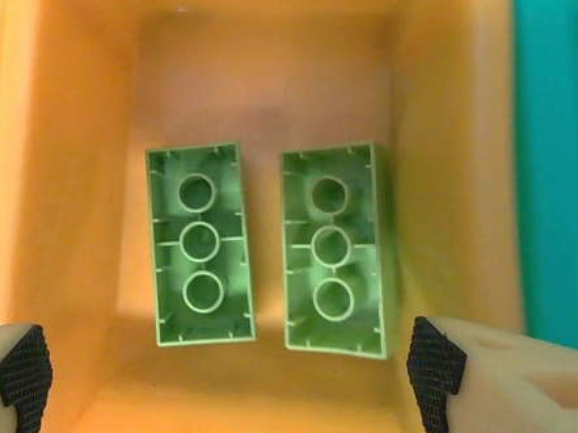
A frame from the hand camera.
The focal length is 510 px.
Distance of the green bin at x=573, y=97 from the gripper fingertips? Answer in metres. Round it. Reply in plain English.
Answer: The green bin at x=573, y=97 lies roughly 0.09 metres from the fingertips.
